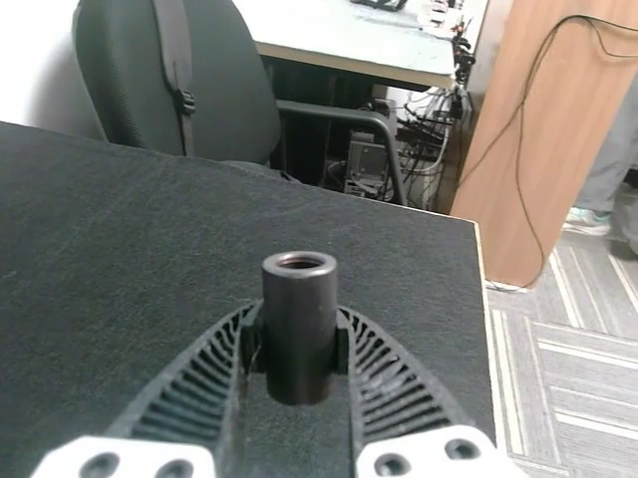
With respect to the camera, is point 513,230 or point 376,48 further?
point 513,230

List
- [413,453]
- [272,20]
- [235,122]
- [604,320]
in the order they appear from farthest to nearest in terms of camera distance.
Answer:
[604,320]
[272,20]
[235,122]
[413,453]

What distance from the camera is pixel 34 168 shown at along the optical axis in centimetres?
37.6

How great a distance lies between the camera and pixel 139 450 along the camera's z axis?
74 mm

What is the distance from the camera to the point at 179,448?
2.94 inches

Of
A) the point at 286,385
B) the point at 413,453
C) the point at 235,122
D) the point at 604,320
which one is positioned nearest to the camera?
the point at 413,453

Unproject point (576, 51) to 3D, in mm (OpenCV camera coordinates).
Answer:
(551, -380, 949)

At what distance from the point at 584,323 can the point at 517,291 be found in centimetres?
18.3

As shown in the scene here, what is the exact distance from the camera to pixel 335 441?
224mm

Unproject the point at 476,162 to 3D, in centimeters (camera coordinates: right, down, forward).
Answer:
(40.5, -17.4, 113.0)

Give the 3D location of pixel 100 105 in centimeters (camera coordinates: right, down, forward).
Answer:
(-23.2, -13.9, 49.4)

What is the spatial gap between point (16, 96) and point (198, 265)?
0.454m

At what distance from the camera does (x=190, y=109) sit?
22.30 inches

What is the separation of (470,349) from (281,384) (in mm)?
195

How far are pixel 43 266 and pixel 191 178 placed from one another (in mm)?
139

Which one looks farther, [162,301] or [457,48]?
[457,48]

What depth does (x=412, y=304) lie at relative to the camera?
0.305 metres

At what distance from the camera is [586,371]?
43.47 inches

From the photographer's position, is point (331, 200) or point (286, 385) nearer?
point (286, 385)

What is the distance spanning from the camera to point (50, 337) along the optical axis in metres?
0.252

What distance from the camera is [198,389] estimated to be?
0.094m

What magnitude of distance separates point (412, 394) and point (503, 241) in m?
1.248

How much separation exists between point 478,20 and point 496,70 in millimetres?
279
